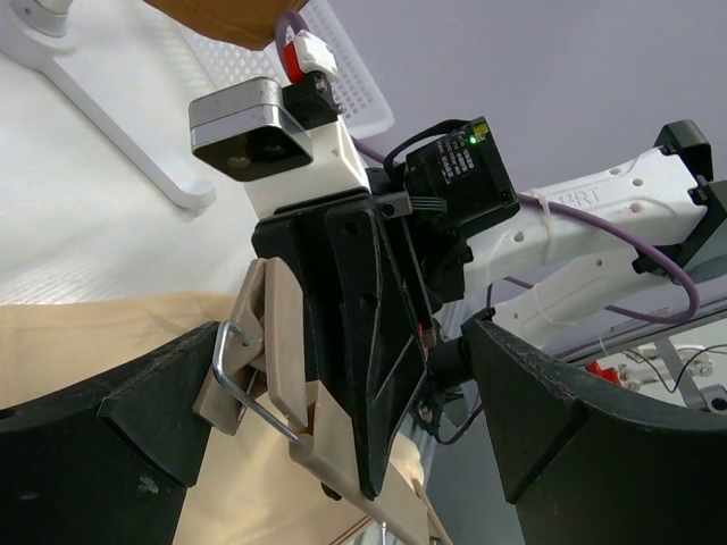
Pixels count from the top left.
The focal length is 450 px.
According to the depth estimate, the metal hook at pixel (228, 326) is 5 inches from the camera.
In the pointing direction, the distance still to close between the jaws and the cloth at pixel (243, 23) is 7 inches.
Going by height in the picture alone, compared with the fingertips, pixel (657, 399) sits lower.
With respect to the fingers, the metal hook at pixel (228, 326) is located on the left.
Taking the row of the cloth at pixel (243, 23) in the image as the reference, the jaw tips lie below it.
